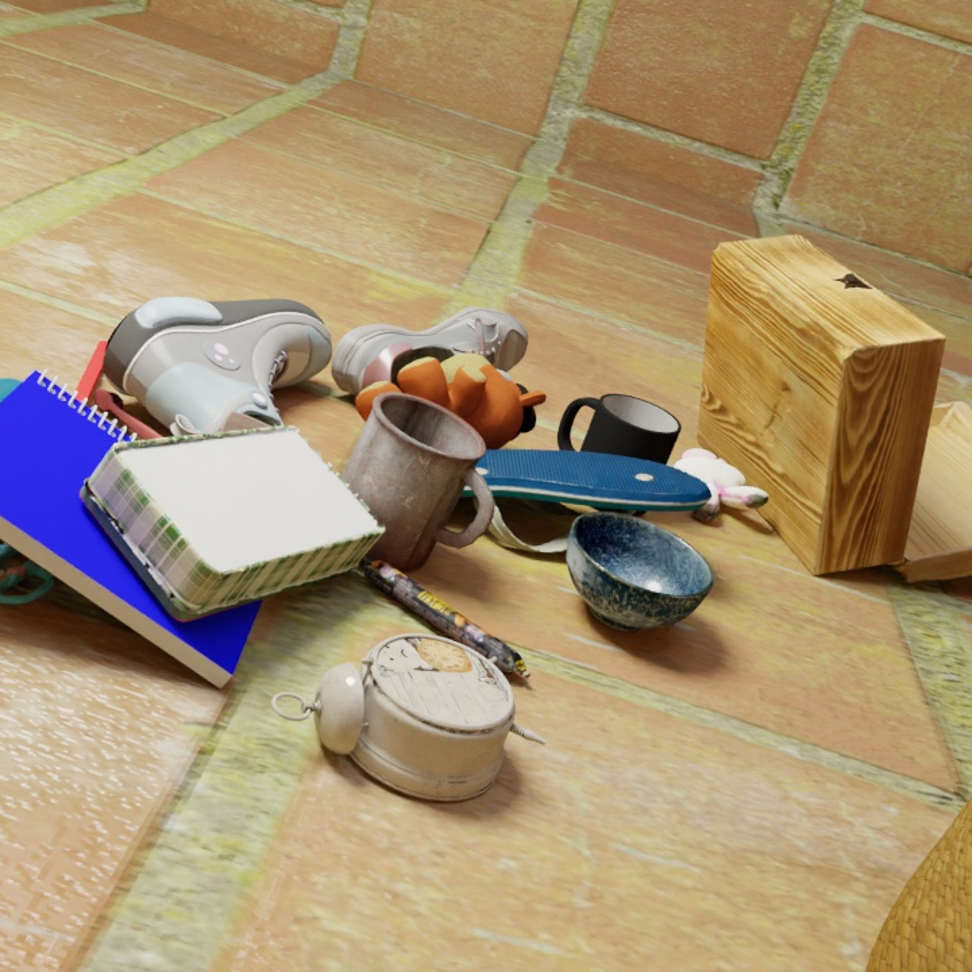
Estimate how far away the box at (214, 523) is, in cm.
82.3
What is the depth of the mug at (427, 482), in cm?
92.2
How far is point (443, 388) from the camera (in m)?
1.054
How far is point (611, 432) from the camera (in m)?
1.105
